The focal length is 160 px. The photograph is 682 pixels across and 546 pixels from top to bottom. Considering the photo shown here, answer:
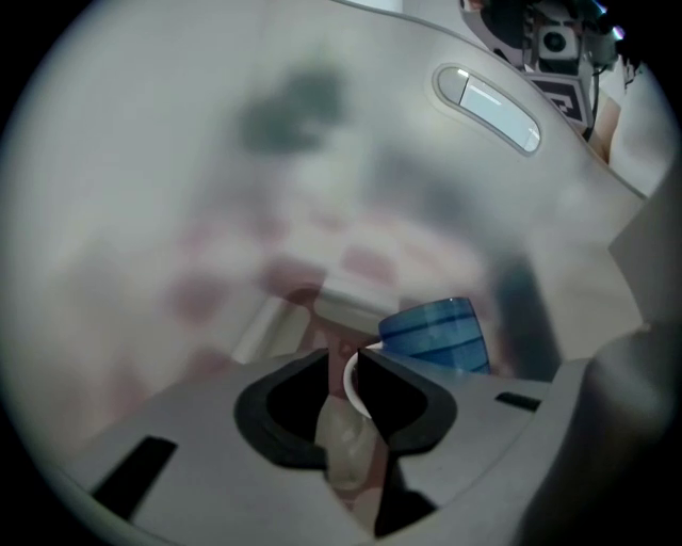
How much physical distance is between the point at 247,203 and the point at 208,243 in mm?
101

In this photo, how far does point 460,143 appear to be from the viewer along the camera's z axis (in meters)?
0.174

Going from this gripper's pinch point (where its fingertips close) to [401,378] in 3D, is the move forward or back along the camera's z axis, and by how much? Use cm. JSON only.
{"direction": "back", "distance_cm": 4.7}

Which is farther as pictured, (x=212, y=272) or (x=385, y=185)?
(x=385, y=185)

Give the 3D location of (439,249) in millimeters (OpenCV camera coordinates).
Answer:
(173, -40, 249)

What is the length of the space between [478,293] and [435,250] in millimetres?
109

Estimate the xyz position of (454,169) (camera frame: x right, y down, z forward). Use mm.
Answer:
(187, -168, 201)

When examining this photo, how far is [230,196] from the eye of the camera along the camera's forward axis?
24.2cm

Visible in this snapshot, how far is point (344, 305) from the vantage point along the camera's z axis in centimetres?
17.5

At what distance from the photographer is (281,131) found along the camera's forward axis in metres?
0.190

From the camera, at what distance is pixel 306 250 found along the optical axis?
209 mm

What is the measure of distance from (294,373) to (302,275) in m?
0.131

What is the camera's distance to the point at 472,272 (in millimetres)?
236

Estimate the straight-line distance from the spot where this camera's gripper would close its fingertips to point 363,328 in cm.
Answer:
5.6

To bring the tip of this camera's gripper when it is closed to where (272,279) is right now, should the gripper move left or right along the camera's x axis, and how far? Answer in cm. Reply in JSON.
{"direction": "left", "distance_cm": 8.5}

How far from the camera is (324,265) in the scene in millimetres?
200

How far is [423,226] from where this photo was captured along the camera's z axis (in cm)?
25.8

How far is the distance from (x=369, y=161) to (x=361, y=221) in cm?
9.6

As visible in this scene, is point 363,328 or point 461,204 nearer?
point 363,328

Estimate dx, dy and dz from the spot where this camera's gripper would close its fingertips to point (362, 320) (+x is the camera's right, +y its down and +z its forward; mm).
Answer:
(18, -1, 59)

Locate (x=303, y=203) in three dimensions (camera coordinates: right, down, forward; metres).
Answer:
(-0.061, -0.119, 0.259)

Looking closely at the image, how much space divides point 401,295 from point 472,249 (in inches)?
7.55

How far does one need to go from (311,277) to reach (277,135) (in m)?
0.225

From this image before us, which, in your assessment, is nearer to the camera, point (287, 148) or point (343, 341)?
point (343, 341)

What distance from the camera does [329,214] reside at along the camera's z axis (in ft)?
0.836
